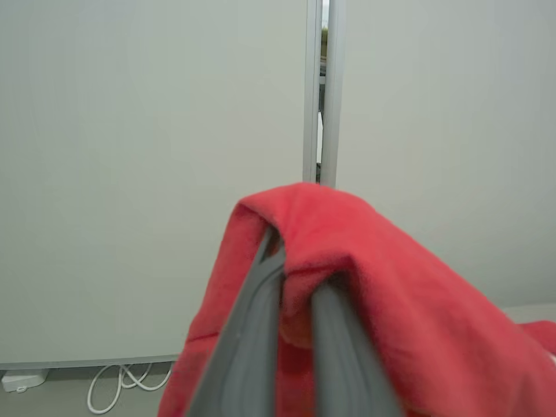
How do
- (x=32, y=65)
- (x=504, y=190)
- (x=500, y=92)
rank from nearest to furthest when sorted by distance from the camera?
(x=32, y=65)
(x=500, y=92)
(x=504, y=190)

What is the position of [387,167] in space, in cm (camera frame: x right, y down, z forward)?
(26.0, -9.7, 65.8)

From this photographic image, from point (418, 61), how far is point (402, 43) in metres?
0.054

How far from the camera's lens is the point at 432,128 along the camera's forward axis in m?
0.638

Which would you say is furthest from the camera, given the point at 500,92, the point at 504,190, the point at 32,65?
the point at 504,190

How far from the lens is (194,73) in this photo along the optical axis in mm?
572

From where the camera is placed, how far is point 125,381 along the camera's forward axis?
0.763m

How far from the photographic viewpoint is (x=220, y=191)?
0.643 meters

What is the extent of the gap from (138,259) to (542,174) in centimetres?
105.3

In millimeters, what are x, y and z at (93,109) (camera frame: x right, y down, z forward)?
(-366, -197, 577)

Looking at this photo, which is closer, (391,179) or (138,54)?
(138,54)

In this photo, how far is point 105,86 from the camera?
56.7 centimetres

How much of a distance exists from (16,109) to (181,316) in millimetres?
560

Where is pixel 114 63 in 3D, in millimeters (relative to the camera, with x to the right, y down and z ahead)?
(-315, -279, 557)

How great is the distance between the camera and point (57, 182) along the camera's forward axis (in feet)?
2.002

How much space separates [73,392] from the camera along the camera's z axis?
2.407 ft

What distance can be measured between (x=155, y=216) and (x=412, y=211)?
0.613m

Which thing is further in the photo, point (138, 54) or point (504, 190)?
point (504, 190)

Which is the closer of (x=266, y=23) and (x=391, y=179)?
(x=266, y=23)

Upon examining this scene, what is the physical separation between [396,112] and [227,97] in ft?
1.226

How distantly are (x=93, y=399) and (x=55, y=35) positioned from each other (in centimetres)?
82.2

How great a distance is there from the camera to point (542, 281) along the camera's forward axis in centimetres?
79.7

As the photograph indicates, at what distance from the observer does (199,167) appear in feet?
2.050
